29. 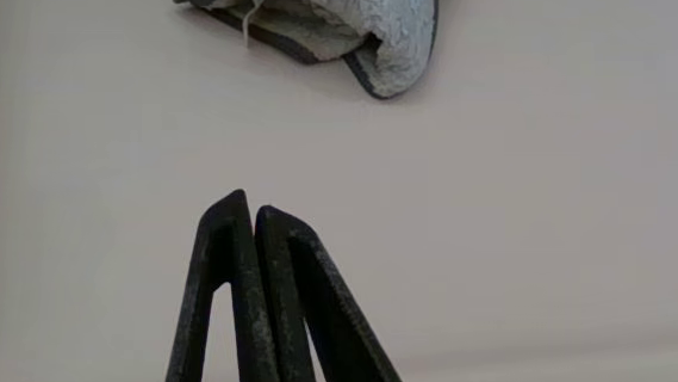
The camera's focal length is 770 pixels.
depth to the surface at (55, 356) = 231 mm.
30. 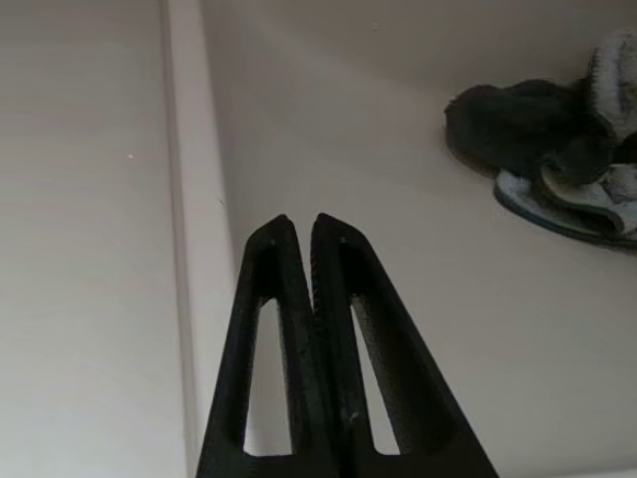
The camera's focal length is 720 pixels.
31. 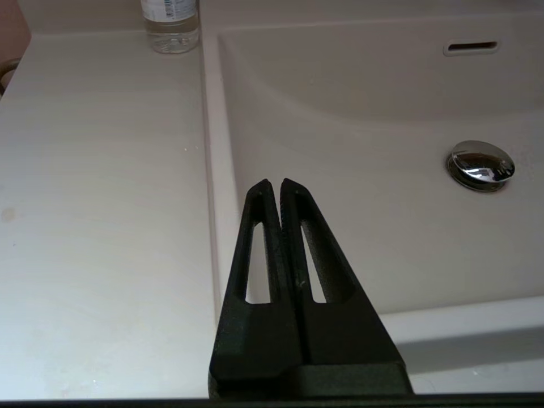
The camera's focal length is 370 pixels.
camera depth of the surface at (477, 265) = 336 mm.
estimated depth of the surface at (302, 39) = 400 mm.
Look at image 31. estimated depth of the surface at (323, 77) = 430 mm.
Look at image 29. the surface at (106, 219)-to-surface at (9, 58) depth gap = 45 mm.
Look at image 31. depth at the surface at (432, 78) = 442 mm.
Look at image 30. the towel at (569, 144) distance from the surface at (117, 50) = 265 mm.
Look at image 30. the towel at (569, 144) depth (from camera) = 397 mm.
